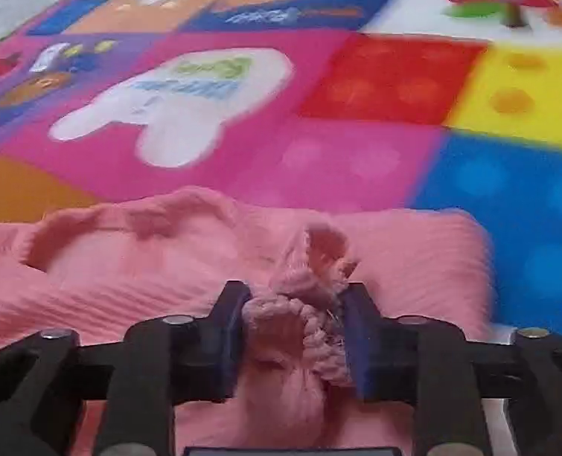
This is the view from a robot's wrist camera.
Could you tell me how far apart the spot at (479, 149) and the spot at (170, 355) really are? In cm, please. 20.2 cm
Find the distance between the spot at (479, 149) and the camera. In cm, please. 24.6 cm
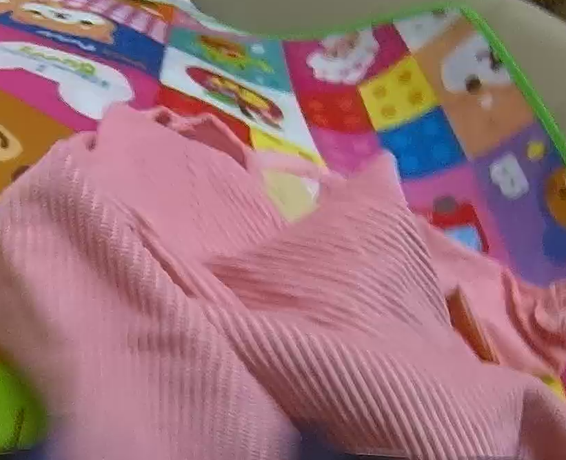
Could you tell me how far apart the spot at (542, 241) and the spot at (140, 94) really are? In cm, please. 41.6 cm
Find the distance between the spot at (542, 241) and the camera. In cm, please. 48.8 cm
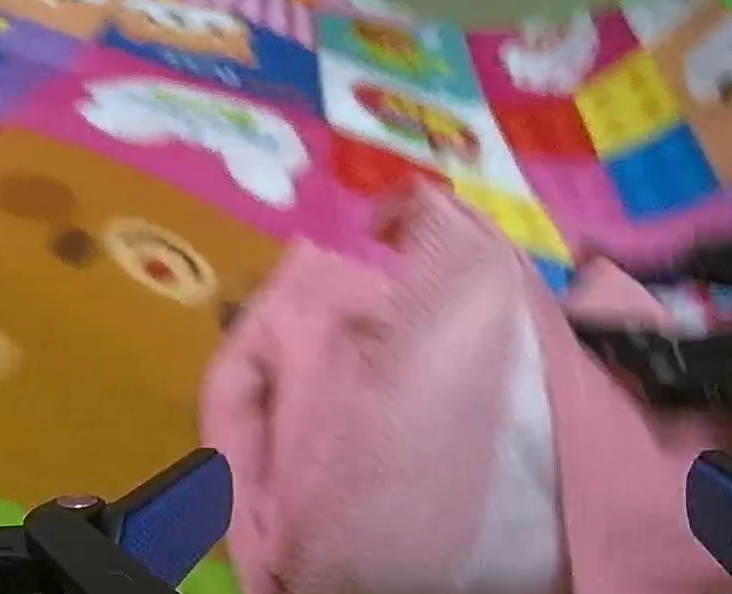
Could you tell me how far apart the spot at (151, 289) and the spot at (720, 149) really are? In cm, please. 54.2 cm
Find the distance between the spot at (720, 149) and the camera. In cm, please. 62.2 cm
